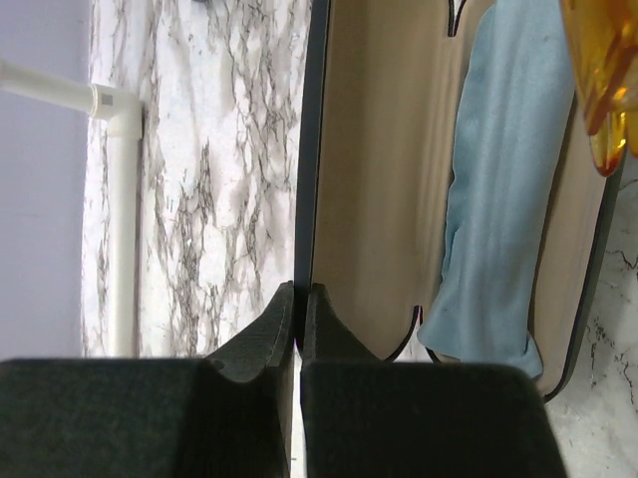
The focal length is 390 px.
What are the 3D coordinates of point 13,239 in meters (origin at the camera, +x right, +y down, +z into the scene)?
(-0.418, -0.006, 0.523)

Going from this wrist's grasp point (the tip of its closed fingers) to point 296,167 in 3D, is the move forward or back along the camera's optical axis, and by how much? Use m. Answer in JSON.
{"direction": "forward", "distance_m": 0.109}

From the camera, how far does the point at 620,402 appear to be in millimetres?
142

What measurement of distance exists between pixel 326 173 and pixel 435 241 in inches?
2.48

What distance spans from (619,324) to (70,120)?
2.171 feet

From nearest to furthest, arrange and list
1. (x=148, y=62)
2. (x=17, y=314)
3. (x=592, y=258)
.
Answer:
(x=592, y=258), (x=148, y=62), (x=17, y=314)

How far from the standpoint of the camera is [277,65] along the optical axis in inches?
10.63

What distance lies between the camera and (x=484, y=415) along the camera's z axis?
3.0 cm

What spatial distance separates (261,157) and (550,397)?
0.225 m

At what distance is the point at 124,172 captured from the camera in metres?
0.409

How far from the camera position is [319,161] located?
0.431 ft

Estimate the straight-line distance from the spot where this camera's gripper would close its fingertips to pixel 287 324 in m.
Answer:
0.048

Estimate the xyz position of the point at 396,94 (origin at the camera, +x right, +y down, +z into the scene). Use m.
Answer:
(0.030, -0.060, 0.156)

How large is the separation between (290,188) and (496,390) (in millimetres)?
238

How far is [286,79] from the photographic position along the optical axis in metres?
0.264

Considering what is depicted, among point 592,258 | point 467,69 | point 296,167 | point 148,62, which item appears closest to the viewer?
point 592,258

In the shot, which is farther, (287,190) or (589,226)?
(287,190)

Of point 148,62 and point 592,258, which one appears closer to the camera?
point 592,258

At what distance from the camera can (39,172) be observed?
0.537 meters

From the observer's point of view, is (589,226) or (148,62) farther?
(148,62)

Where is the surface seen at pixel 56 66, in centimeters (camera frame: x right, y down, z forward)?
(-37.0, -24.7, 53.7)

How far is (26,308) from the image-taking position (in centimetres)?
54.1

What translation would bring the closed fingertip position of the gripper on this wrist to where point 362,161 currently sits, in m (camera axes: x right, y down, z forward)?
(0.022, -0.050, 0.001)

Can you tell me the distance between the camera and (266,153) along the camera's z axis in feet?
0.913

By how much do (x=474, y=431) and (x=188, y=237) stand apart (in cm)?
35.1

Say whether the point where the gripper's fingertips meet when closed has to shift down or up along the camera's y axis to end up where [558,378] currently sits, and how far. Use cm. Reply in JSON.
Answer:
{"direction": "down", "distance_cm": 2.9}

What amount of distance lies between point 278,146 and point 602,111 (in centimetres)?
22.3
